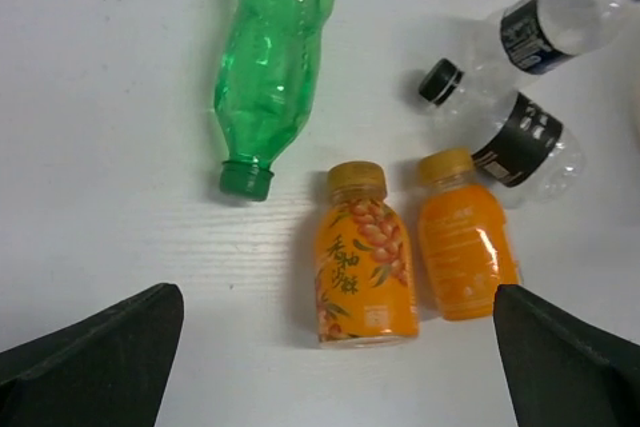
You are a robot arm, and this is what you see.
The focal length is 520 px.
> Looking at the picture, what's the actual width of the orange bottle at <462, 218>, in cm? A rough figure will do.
It measures about 6 centimeters.
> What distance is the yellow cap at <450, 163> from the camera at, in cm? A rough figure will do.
36 centimeters, roughly.
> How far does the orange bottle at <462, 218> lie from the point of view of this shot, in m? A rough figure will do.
Roughly 0.35 meters from the viewpoint.
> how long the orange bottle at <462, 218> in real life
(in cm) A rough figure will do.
I make the orange bottle at <462, 218> about 12 centimeters.
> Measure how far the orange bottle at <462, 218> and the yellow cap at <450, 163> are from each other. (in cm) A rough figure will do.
About 4 centimeters.
